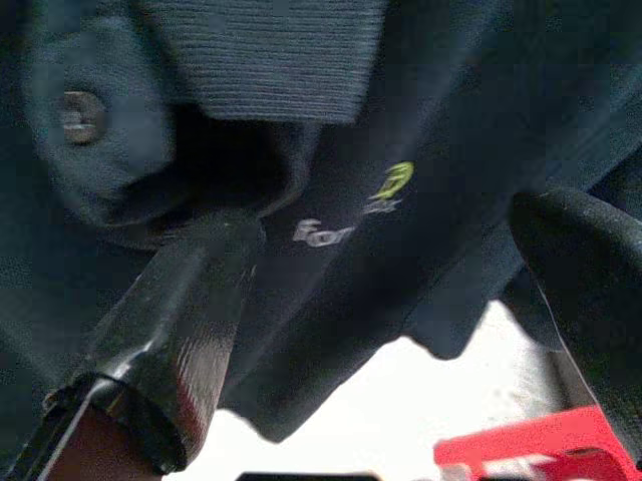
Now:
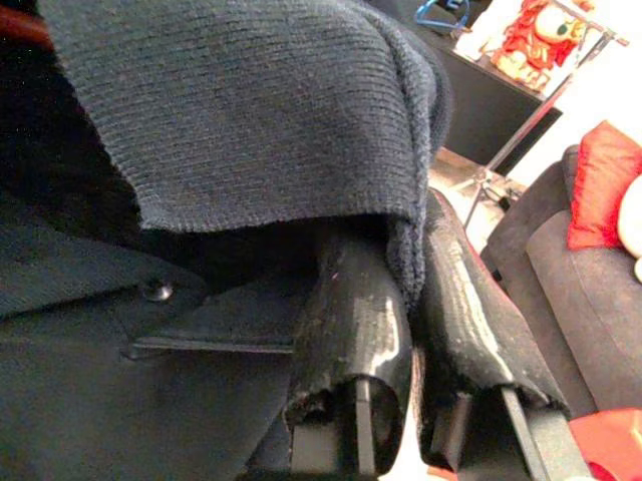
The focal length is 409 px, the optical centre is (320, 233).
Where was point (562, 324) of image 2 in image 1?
hidden
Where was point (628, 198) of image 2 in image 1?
out of view
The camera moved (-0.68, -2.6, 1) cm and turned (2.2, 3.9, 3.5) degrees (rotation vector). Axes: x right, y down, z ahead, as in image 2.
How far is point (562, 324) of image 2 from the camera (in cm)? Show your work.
In image 1: hidden, so can't triangulate
Depth ≈ 95.1 cm
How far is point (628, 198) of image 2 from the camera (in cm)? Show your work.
In image 1: out of view, so can't triangulate
Depth ≈ 98.0 cm
